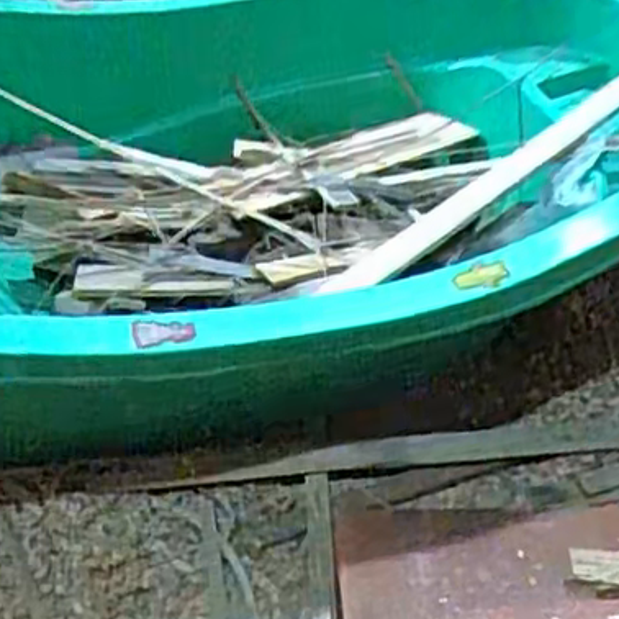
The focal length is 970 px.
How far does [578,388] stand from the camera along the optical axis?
0.692 metres

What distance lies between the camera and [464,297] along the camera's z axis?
557 mm

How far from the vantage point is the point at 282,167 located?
0.739 metres

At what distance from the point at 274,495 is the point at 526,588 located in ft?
0.542

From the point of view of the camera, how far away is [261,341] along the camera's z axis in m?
0.529

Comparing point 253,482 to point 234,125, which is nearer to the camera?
point 253,482

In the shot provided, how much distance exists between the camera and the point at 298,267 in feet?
2.239

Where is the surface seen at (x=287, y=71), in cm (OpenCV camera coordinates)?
(-2.0, -20.2, 82.4)

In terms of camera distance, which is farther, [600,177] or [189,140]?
[189,140]

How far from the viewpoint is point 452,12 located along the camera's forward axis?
84.2 cm

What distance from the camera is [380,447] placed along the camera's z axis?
647mm

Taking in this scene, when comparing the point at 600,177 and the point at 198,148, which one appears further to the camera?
the point at 198,148

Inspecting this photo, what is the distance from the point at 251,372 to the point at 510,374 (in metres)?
0.228

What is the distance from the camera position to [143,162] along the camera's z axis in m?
0.761

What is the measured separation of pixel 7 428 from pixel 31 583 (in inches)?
3.76

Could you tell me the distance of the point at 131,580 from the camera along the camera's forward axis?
22.62 inches

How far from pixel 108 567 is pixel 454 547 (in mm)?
205

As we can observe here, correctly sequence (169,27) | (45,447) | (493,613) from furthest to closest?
(169,27) → (45,447) → (493,613)

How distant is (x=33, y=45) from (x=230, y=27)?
0.162 m

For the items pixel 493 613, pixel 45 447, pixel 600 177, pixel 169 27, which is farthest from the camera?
pixel 169 27

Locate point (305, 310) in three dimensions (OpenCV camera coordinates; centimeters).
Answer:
(-0.3, 0.0, 54.5)

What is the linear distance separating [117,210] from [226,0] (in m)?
0.240

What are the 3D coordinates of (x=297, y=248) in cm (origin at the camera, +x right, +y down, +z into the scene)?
(-0.9, -4.3, 68.8)
